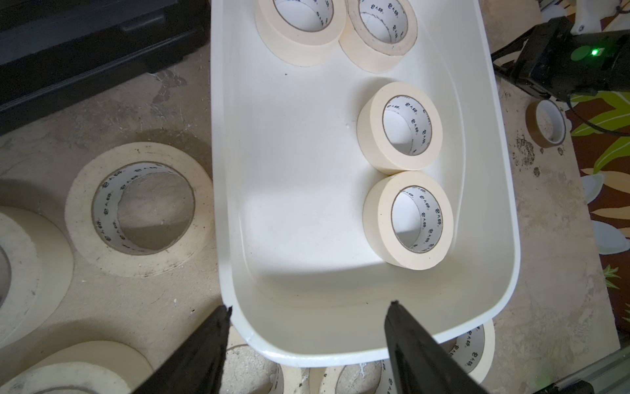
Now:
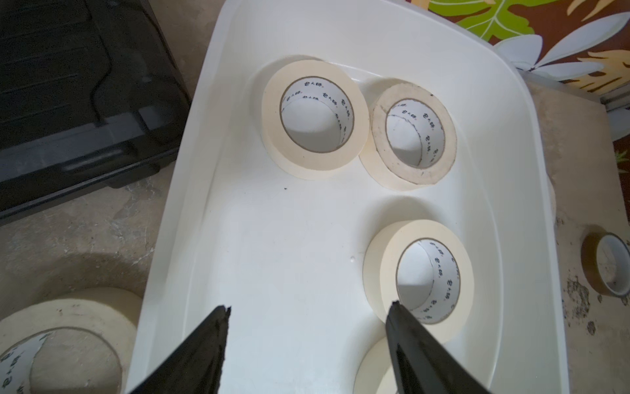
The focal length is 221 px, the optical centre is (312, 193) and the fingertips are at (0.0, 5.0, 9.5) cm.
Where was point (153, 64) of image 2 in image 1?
out of view
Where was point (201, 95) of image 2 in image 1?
out of view
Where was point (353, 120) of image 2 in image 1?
[332, 7]
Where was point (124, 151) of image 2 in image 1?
[165, 18]
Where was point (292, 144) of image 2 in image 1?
[287, 25]
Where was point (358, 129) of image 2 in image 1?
[337, 13]
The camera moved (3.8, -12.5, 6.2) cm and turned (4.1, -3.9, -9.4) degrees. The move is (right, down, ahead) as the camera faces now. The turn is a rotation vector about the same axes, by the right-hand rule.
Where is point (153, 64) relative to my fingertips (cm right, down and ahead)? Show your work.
In image 1: out of view, so can't triangulate
Depth ~ 16.0 cm
Right of the camera ~ -11.5 cm
Down from the camera ~ -8.8 cm
From the fingertips = (right, down, depth) - fingertips = (-11.5, -8.8, 16.0) - (0.0, 5.0, 9.5) = (-11.5, -13.8, 6.5) cm
Is that point where the fingertips would close? no
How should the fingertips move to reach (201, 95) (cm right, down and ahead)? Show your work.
In image 1: out of view, so can't triangulate
Depth ~ 14.9 cm
Right of the camera ~ -7.5 cm
Down from the camera ~ -6.2 cm
From the fingertips = (right, down, depth) - fingertips = (-7.5, -6.2, 14.9) - (0.0, 5.0, 9.5) = (-7.5, -11.2, 5.4) cm
Is that point where the fingertips would close? no
